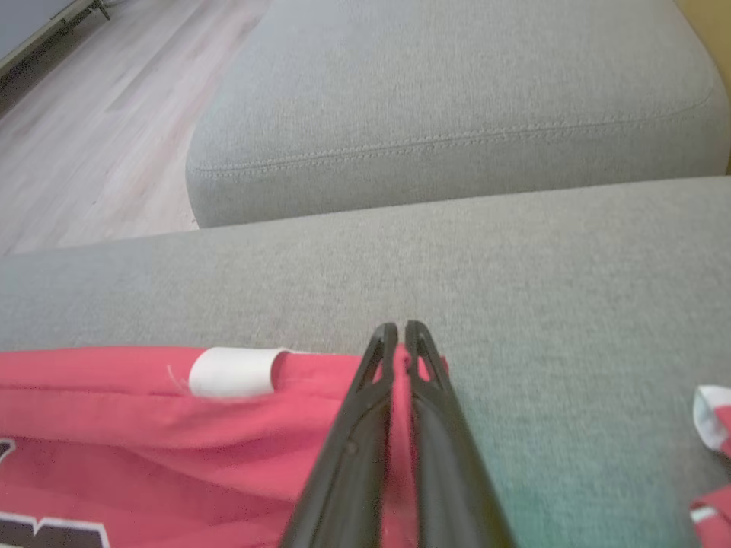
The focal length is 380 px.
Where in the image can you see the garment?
[99, 403]

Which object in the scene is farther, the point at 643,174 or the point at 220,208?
the point at 220,208

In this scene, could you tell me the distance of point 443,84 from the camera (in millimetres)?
344

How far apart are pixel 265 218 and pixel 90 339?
207mm

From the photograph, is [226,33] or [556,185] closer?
[556,185]

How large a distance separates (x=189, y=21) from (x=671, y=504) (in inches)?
93.66

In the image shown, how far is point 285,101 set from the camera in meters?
0.40

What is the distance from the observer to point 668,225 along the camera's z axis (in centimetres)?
18.8

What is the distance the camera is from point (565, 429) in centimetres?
13.1

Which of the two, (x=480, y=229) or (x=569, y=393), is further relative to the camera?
(x=480, y=229)

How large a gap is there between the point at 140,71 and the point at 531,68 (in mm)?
1834

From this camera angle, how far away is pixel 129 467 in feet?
0.53

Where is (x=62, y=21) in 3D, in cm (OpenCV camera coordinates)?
(-159.2, -132.9, 211.3)

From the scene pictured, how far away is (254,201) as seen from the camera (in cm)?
40.0

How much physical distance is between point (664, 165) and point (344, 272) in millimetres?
290

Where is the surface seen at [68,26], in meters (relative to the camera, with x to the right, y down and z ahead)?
(-1.655, -1.384, 2.243)

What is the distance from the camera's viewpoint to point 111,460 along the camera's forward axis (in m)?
0.17

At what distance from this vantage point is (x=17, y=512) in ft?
0.53
